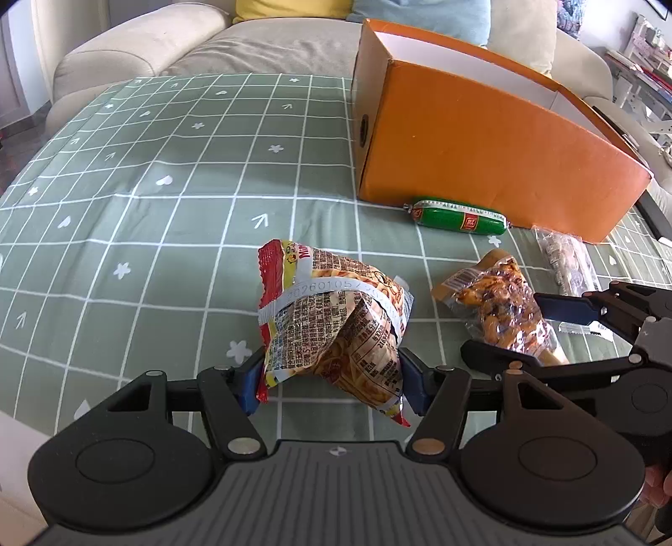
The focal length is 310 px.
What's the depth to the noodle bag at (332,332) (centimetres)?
About 11.9cm.

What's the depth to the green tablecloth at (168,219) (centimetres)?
About 20.9cm.

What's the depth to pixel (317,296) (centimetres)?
About 12.6cm.

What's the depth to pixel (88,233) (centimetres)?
About 19.1cm.

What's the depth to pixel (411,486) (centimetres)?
About 4.8cm.

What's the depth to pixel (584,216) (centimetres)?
About 23.1cm.

